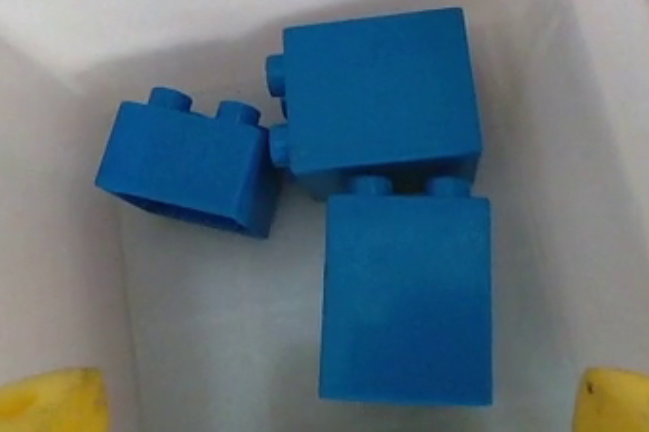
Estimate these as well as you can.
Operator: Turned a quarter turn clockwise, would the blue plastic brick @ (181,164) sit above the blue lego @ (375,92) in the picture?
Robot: yes
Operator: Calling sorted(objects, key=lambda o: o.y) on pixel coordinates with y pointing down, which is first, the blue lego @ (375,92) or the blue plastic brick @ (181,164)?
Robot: the blue lego
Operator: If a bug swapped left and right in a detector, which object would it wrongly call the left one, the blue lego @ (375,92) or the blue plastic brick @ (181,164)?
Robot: the blue lego
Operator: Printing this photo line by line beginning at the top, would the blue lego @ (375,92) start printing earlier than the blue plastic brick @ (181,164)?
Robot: yes
